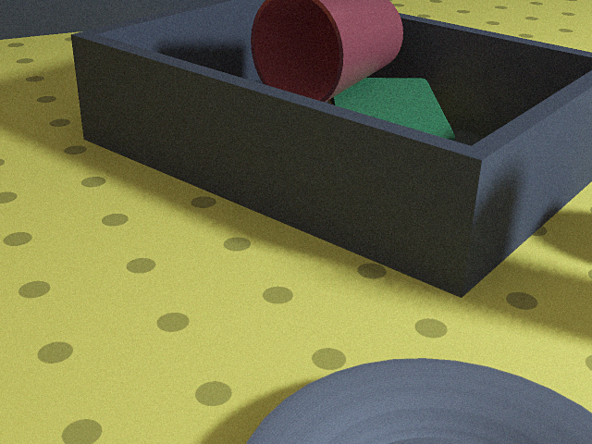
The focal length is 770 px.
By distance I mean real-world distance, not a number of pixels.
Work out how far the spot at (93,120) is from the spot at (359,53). 7.4 inches
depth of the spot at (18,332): 13.9 inches.
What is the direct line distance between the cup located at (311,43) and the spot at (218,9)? It's about 3.6 inches.
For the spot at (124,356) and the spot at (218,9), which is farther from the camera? The spot at (218,9), by depth.
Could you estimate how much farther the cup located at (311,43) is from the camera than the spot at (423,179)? Roughly 6.9 inches farther from the camera.
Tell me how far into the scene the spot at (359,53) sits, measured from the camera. Its depth is about 19.2 inches.
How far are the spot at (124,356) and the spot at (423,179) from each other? Close to 6.4 inches.
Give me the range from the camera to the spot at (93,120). Somewhere near 20.9 inches.
